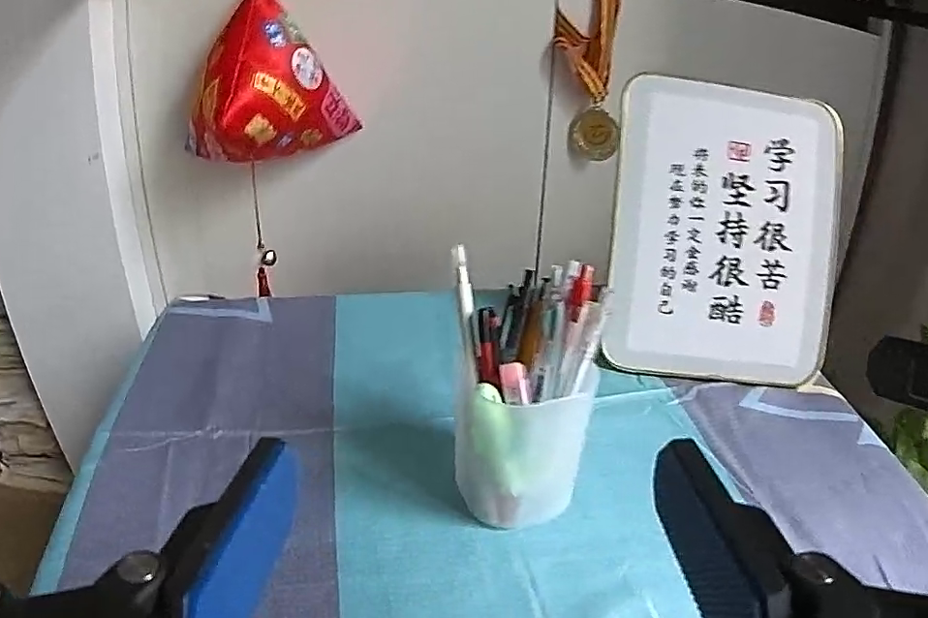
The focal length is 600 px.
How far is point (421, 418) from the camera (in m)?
0.403
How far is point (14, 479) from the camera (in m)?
0.863
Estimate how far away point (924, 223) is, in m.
0.731
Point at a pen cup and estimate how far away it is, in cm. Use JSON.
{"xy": [516, 454], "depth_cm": 29.4}
